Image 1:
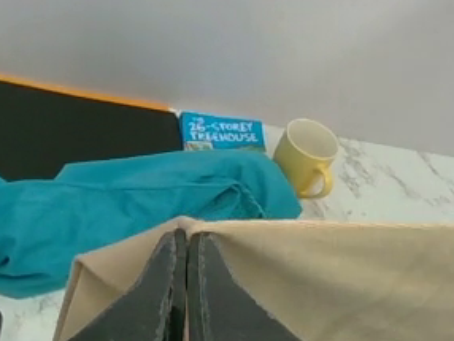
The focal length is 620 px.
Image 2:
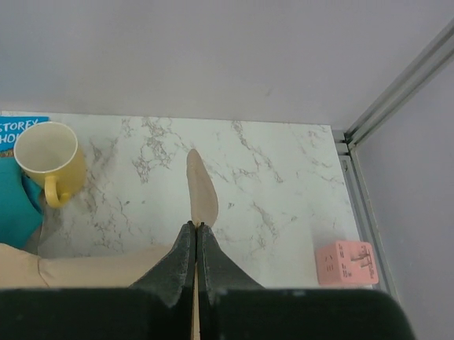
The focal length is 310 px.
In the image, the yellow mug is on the left.
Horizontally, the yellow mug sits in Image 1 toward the right.
